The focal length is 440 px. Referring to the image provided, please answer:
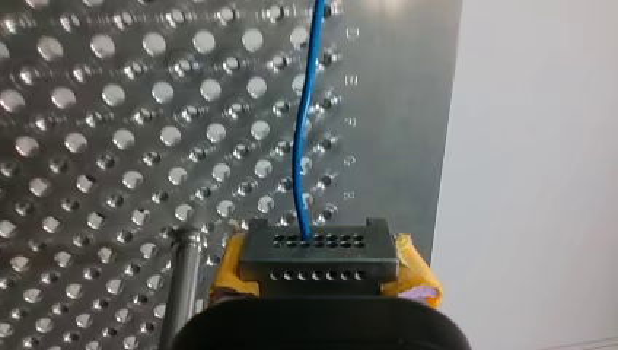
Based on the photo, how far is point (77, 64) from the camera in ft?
0.585

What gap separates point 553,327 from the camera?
1189mm

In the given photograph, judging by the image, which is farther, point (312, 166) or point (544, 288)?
point (544, 288)

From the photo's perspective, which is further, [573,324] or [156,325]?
[573,324]

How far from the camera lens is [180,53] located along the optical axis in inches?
7.18

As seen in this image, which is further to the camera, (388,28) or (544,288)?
(544,288)

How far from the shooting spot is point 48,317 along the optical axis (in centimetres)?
22.9

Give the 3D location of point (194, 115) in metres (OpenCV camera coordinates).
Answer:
(-0.052, -0.032, 0.195)

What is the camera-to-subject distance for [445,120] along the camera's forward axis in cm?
21.4

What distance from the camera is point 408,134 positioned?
0.705ft

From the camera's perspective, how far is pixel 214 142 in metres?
0.201

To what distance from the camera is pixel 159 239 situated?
8.63 inches

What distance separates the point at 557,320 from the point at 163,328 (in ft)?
4.187

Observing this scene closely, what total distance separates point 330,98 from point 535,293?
3.672ft

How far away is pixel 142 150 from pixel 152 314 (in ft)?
0.311

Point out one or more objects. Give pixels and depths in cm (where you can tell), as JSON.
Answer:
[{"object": "blue cable", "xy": [299, 146]}, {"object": "upright post", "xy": [181, 280], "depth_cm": 19.2}]

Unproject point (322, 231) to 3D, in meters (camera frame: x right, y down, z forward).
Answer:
(0.003, 0.013, 0.126)

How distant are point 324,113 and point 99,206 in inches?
4.48
